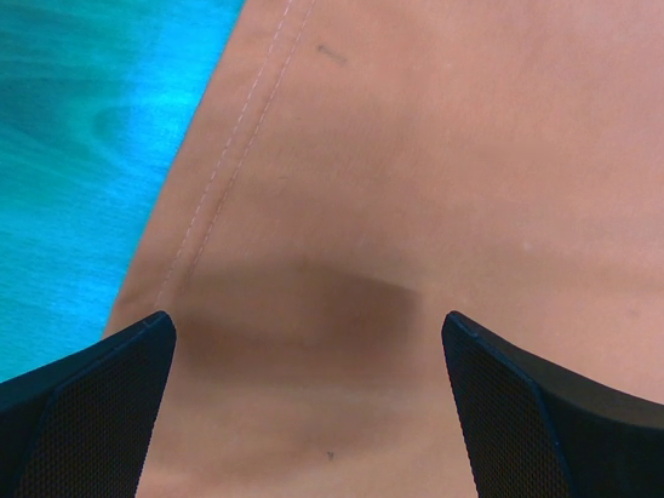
Can you see whether the spot at pixel (24, 399) or the stitched hem seen at (238, 149) is farther from the camera? Answer: The stitched hem seen at (238, 149).
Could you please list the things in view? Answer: Brown fabric, a bright blue surface, two dark gripper fingers
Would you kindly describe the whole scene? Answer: A piece of brown fabric with stitching near one edge lies over a bright blue surface. Two dark, textured gripper fingers reach in from the lower corners, and a soft shadow falls on the cloth between them.
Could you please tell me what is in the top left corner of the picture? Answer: A bright blue surface
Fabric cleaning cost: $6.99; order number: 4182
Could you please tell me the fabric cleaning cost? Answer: $6.99
The spot at pixel (29, 62) closer than 0.2 m to the lens? Answer: Yes.
